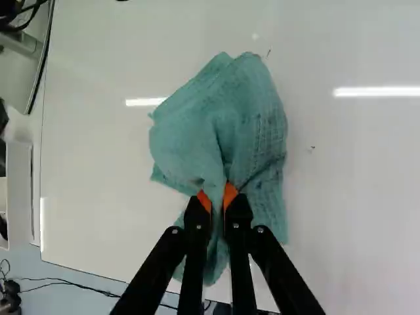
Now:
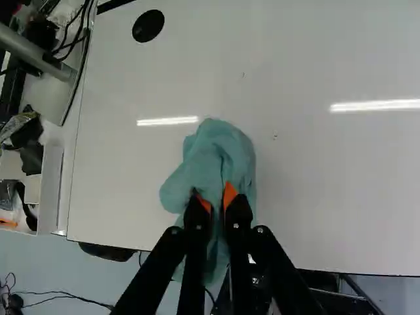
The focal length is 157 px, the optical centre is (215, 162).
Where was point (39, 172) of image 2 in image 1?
[4, 174]
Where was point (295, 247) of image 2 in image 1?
[331, 295]
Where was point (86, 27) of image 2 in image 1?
out of view
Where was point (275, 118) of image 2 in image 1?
[316, 119]
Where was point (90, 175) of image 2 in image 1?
[62, 184]
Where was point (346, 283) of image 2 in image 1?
hidden
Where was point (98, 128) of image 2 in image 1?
[68, 121]
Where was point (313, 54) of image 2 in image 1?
[373, 27]
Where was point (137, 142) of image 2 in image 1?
[119, 143]
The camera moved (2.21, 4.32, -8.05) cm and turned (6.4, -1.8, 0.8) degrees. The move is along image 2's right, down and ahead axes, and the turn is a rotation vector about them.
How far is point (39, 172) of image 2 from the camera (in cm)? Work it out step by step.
In image 1: (4, 174)
Lens distortion: too large to triangulate
Estimated depth ≈ 43.0 cm
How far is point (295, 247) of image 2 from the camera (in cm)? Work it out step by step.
In image 1: (331, 295)
Lens distortion: too large to triangulate
Estimated depth ≈ 23.5 cm
